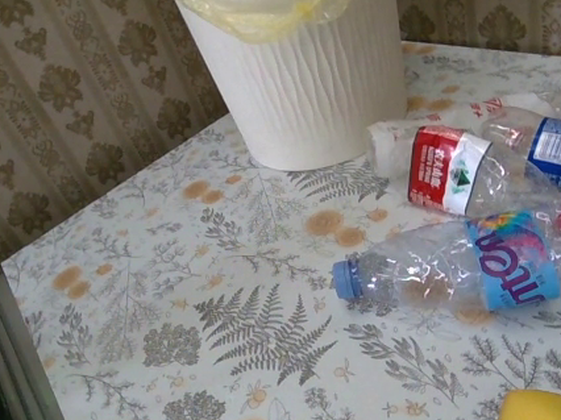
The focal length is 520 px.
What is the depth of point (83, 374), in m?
0.506
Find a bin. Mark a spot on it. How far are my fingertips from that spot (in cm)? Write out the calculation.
Where the fingertips would meet: pixel (243, 419), depth ≈ 9.3 cm
Bin: pixel (299, 66), depth ≈ 53.4 cm
Forward = object depth - fingertip depth = 53.4 - 9.3 = 44.1 cm
Right of the fingertips ≈ 6.4 cm
Down from the fingertips ≈ -19.9 cm
Straight-line distance = √(forward² + right² + down²) = √(44.1² + 6.4² + (-19.9)²) = 48.8 cm
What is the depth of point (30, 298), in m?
0.644
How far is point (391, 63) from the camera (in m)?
0.575
